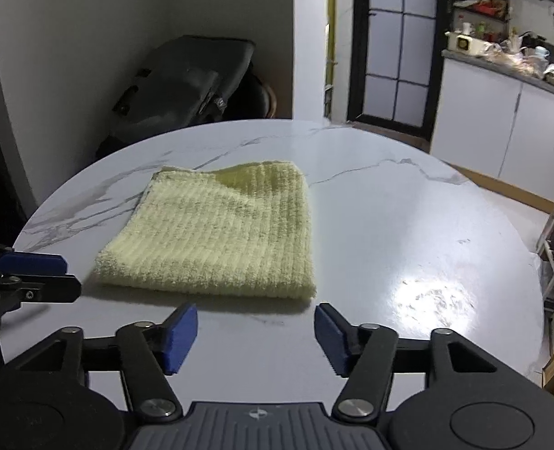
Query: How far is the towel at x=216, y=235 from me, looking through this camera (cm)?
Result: It's roughly 28.9 centimeters from the lens.
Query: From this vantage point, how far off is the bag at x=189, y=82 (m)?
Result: It's roughly 0.809 meters from the lens.
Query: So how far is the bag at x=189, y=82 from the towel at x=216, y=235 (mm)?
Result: I get 670 millimeters.
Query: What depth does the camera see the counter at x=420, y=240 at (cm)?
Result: I'd estimate 31.1 centimeters.
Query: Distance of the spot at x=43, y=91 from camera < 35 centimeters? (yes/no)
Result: No
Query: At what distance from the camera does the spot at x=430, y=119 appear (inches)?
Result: About 90.5 inches from the camera.
